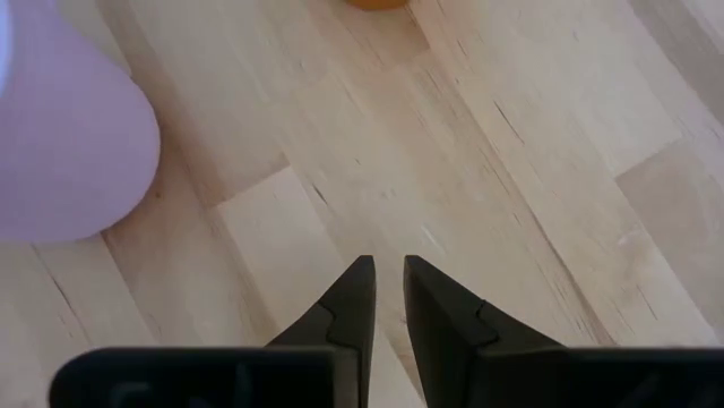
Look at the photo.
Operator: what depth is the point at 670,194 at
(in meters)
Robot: about 0.186 m
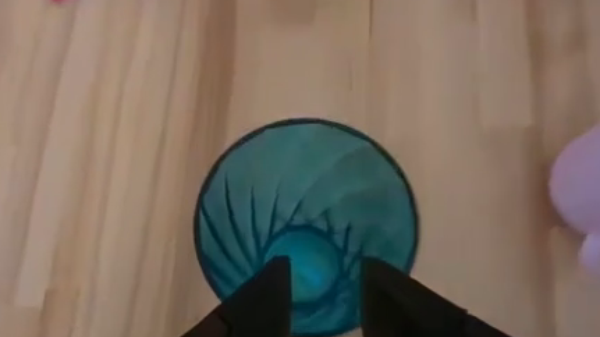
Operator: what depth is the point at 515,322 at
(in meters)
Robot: about 0.314 m
